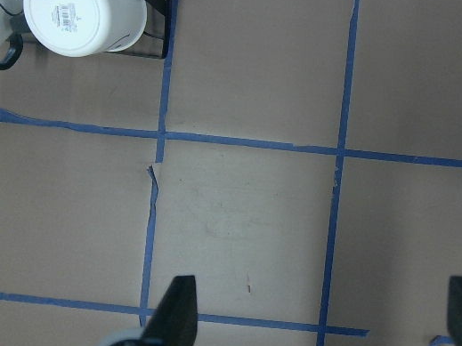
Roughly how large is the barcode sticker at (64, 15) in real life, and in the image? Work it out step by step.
Physical size ≈ 2.5 cm
Edges: (64, 4), (64, 31)
Apparent size = 31 − 4 = 27 px
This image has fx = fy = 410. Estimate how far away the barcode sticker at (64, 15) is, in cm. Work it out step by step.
Distance from the camera = focal length × physical size / apparent size = 410 × 2.5 / 27 = 38.0 cm
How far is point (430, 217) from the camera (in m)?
0.557
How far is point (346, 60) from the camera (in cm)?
55.6
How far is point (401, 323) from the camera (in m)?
0.557
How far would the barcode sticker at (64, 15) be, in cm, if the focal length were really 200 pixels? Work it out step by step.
Distance from the camera = focal length × physical size / apparent size = 200 × 2.5 / 27 = 18.5 cm
